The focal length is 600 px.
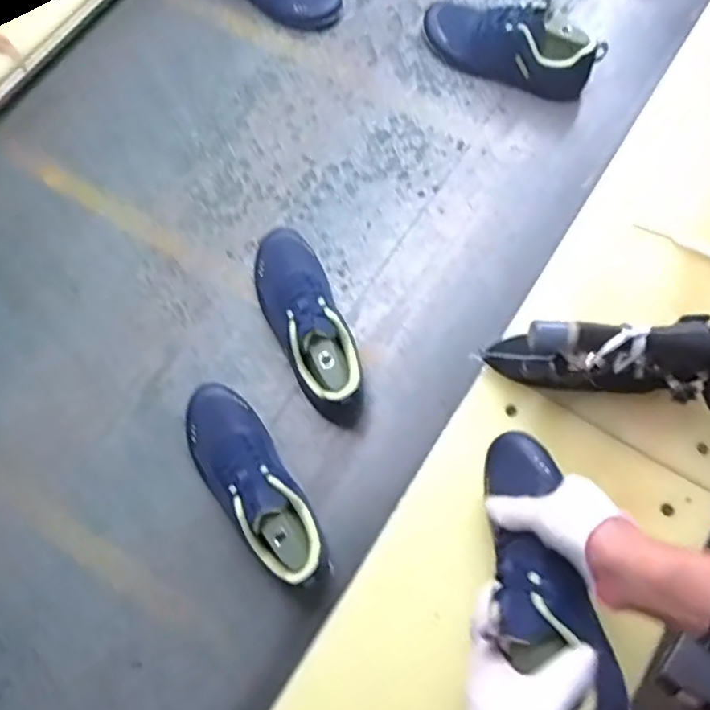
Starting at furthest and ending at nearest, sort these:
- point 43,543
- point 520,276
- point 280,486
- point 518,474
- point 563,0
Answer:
point 563,0
point 520,276
point 43,543
point 280,486
point 518,474

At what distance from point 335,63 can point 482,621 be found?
776mm

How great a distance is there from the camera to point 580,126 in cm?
83.3

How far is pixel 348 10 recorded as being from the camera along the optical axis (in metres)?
0.92

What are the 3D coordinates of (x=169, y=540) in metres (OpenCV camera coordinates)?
(-0.206, 0.206, 0.668)

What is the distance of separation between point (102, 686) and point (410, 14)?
969 millimetres

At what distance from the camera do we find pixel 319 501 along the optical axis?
675 mm

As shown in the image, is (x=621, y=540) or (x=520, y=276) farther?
(x=520, y=276)

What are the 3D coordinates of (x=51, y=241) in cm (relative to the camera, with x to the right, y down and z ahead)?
(-41.2, -15.4, 81.4)

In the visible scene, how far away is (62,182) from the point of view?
0.84 meters

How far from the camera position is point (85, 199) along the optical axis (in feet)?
2.73

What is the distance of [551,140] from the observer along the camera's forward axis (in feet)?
2.69

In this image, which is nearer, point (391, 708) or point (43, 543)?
point (391, 708)

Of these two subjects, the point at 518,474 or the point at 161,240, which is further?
the point at 161,240

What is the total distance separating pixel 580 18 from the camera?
889 millimetres

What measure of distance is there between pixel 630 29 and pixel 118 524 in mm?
975

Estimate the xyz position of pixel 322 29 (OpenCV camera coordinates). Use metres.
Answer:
(-0.049, -0.499, 0.910)

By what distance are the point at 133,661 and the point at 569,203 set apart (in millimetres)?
731

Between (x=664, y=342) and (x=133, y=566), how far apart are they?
587 millimetres

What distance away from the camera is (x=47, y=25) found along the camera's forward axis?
881 millimetres

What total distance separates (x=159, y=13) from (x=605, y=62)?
67.0cm

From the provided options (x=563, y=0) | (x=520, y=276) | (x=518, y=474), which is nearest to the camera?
(x=518, y=474)

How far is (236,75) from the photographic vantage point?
0.89 m
